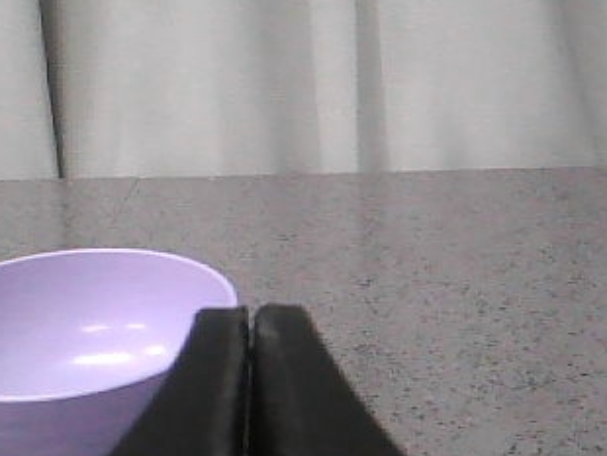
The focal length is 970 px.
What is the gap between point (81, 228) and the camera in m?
0.646

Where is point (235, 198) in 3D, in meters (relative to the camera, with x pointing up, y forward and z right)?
(0.021, 0.700, -0.049)

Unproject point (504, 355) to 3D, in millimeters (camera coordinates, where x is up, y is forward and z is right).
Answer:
(-59, 467, 93)

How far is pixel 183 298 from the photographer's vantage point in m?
0.420

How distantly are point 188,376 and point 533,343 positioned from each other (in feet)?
1.313

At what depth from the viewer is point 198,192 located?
71.7 centimetres

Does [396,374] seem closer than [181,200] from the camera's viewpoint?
Yes

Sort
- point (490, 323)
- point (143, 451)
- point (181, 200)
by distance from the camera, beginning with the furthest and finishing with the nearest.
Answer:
point (181, 200), point (490, 323), point (143, 451)

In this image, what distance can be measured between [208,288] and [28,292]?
8.4 cm

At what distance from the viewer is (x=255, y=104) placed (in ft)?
2.459

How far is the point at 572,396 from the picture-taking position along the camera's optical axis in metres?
0.431

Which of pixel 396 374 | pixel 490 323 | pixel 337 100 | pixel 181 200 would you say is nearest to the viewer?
pixel 396 374

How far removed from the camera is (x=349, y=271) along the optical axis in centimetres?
57.0

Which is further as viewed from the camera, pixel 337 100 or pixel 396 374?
pixel 337 100

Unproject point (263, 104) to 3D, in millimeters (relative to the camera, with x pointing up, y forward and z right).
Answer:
(96, 750, -31)

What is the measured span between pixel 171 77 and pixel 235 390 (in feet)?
2.209

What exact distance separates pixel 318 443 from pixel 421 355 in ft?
1.271

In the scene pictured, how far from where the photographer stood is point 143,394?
0.328 m

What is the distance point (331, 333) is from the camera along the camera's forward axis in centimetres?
49.0

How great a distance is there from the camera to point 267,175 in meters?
0.758

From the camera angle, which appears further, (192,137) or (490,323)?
(192,137)

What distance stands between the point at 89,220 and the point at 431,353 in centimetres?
29.1

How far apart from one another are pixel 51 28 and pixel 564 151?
40.9 cm
